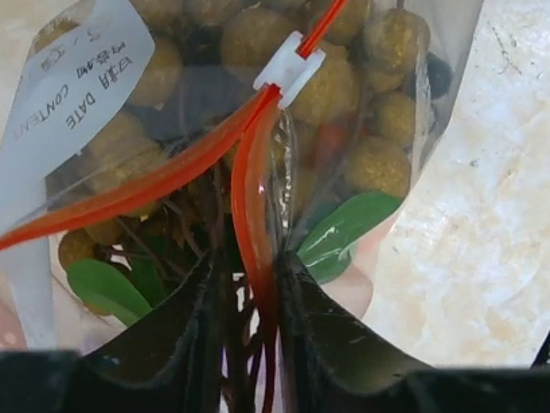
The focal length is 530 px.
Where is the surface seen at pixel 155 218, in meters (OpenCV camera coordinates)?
(-0.039, 0.004, 0.171)

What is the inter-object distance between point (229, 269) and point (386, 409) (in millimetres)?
103

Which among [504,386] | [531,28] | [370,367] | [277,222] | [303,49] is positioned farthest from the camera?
[531,28]

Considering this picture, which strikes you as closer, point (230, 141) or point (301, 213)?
point (230, 141)

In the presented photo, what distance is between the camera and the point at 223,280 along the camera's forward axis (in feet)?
0.42

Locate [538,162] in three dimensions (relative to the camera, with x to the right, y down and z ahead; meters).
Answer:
(0.159, -0.027, 0.323)

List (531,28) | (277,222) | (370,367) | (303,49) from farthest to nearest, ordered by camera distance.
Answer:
(531,28) → (277,222) → (303,49) → (370,367)

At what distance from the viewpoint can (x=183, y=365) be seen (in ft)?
0.24

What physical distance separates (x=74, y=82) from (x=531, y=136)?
10.61 inches

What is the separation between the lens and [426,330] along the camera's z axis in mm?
340

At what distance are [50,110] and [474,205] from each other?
256 mm

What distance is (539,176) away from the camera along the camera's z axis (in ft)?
1.06

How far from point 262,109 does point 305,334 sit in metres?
0.06

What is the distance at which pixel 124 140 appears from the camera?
0.15m

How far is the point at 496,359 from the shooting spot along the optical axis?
0.34 metres

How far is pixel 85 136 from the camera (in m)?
0.15

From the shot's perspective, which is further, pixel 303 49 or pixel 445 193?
pixel 445 193

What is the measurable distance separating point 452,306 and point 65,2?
1.023ft

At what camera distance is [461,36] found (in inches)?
12.36

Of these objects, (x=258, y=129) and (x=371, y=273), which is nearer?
(x=258, y=129)

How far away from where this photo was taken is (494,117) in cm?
32.1

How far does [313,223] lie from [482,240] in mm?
205

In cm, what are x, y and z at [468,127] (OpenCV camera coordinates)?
(11.7, -4.8, 32.2)
